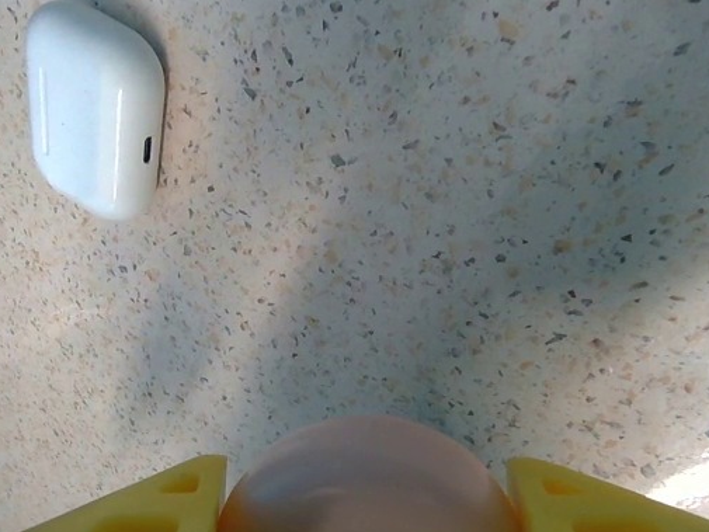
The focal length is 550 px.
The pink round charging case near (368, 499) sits 2.9 in from the camera.
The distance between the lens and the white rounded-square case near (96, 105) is 6.0 in.
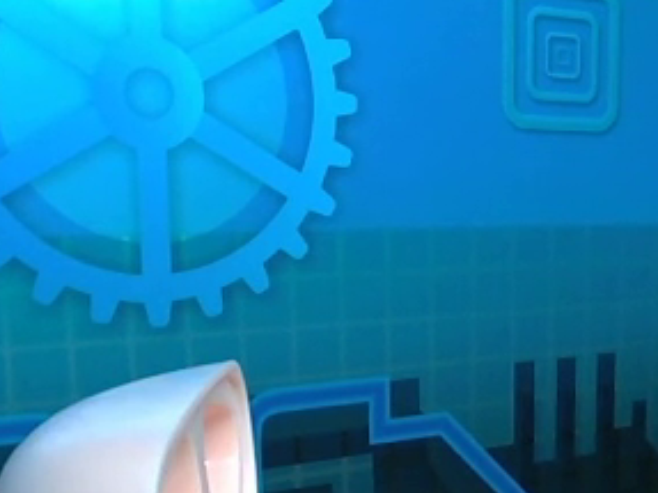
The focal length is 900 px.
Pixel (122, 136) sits 22.3 in from the camera.
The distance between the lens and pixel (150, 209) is 22.6 in.
